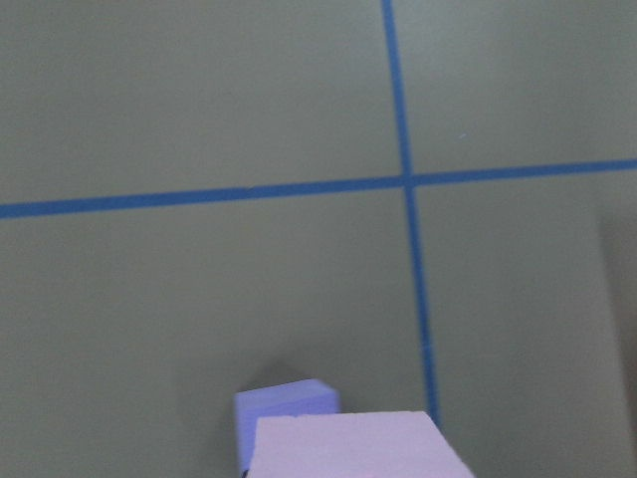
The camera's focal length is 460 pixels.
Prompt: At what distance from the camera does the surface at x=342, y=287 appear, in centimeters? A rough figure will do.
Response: I'd estimate 41 cm.

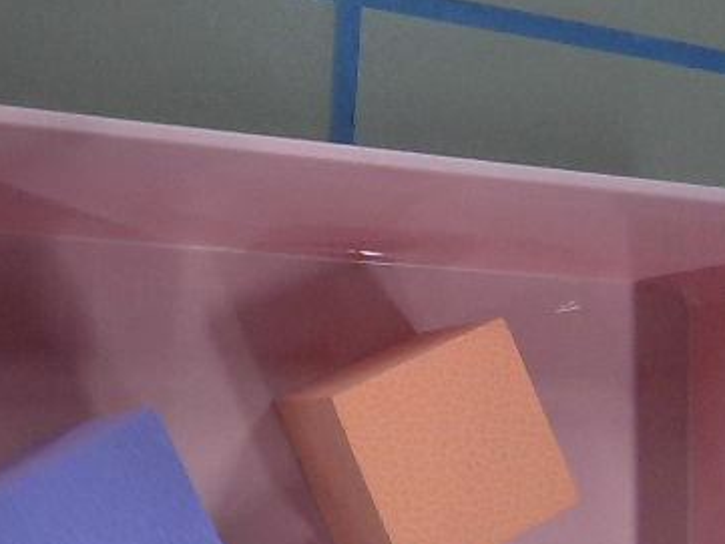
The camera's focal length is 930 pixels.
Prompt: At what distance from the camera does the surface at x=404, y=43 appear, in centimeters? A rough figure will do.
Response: I'd estimate 36 cm.

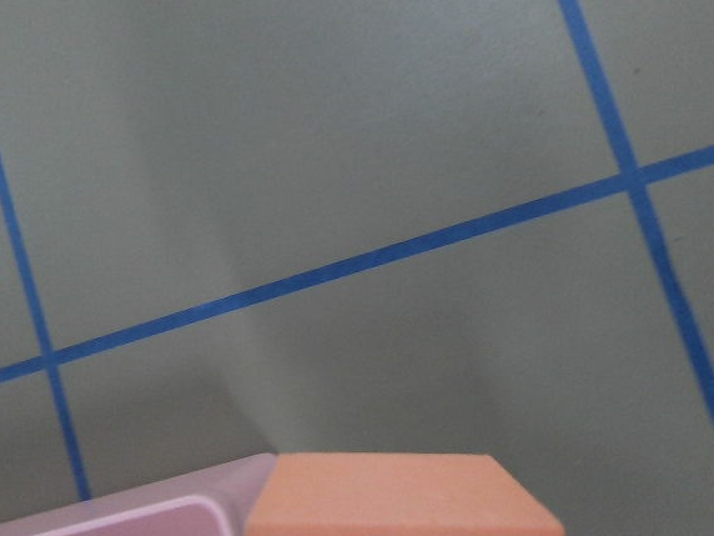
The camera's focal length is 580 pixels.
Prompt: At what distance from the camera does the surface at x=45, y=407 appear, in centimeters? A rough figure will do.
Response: I'd estimate 40 cm.

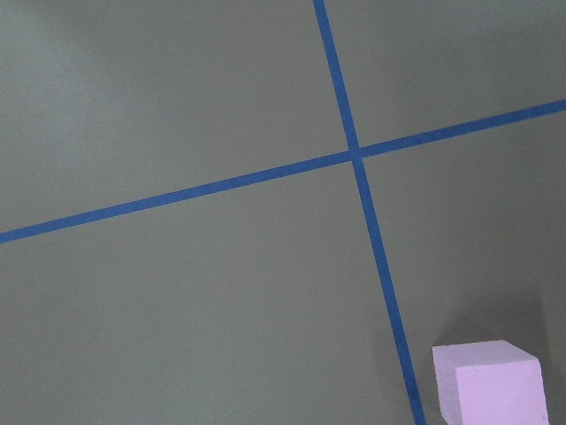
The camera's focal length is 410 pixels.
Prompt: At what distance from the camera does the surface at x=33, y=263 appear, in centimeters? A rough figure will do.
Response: I'd estimate 40 cm.

